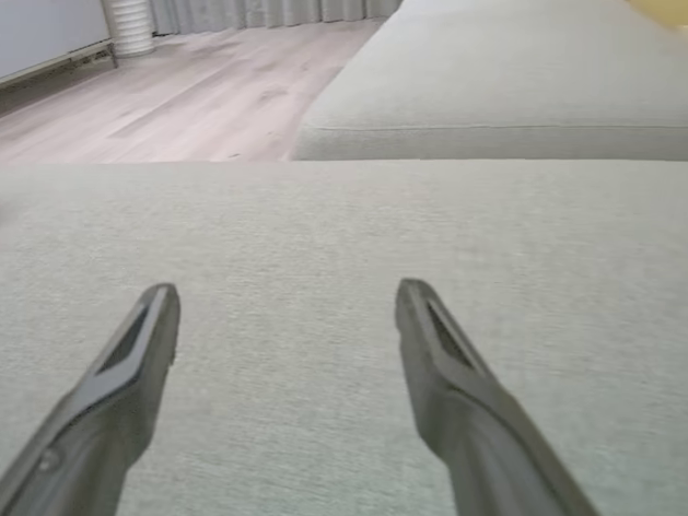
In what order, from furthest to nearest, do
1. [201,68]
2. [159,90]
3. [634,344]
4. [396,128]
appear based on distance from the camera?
1. [201,68]
2. [159,90]
3. [396,128]
4. [634,344]

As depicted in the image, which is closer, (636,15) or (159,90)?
(636,15)

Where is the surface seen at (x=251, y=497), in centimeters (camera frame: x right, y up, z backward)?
(-3.4, -8.7, -19.1)

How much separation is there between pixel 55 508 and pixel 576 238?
0.303 metres

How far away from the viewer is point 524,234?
0.321 m

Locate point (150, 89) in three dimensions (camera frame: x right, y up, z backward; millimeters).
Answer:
(-923, 808, -2477)

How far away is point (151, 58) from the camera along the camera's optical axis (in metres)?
3.231

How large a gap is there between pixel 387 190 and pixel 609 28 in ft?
2.367

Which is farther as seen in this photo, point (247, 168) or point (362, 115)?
point (362, 115)

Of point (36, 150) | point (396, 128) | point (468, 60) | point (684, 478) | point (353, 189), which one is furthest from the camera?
point (36, 150)

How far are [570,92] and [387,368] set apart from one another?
21.41 inches

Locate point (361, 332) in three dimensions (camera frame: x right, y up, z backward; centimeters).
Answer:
(0.8, -3.5, -25.5)

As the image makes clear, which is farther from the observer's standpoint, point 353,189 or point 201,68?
point 201,68

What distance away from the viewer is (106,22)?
292.1 centimetres

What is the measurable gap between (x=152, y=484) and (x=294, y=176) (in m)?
0.286

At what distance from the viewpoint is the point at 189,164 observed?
1.639 ft

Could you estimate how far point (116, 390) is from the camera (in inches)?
3.07

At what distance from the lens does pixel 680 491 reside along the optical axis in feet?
0.610

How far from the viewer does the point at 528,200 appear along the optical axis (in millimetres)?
363

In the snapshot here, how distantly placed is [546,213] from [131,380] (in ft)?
1.011

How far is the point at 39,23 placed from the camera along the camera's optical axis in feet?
7.979

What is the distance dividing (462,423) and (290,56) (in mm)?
2995

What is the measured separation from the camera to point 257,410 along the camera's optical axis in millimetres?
222
